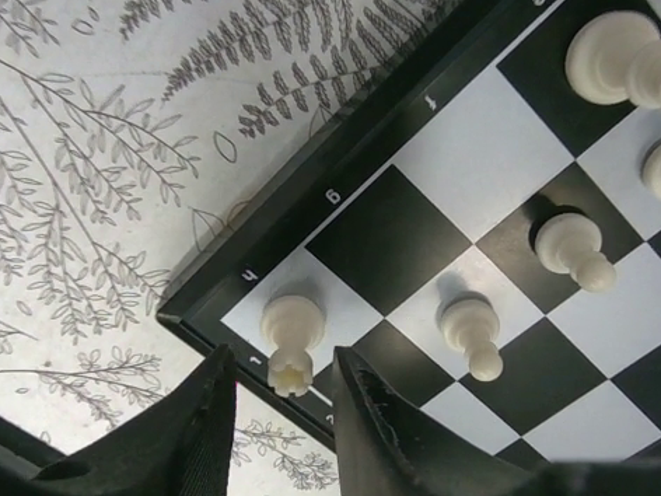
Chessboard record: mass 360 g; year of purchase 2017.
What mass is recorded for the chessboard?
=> The recorded mass of the chessboard is 360 g.
How far is the white pawn at <293, 320> from me, looking through this camera? Give it in m.
=> 0.163 m
How far into the scene is the spot at pixel <422, 327>, counting from the camera? Give it in m.
=> 0.172 m
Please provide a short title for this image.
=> Gripper Above a Chessboard
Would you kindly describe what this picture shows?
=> The picture shows a dark gripper positioned over the corner of a black and white chessboard with pale chess pieces, resting on a light surface decorated with leaf drawings.
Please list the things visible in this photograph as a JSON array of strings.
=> ["chessboard", "chess pieces", "gripper fingers", "leaf-patterned surface"]
